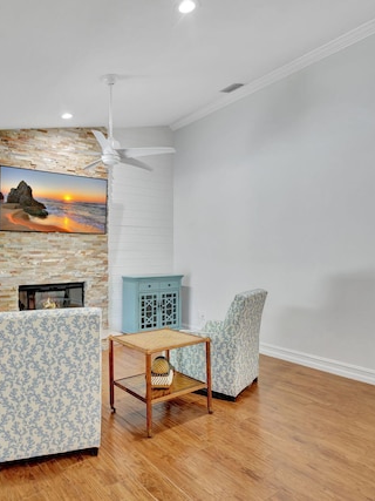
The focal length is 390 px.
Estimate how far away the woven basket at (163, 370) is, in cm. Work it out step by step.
Opposite edges: (162, 355), (162, 389)
Real size ≈ 27.2 cm
Apparent size = 389 − 355 = 34 px
Distance from the camera = focal length × real size ÷ apparent size = 390 × 27.2 ÷ 34 = 312.0 cm
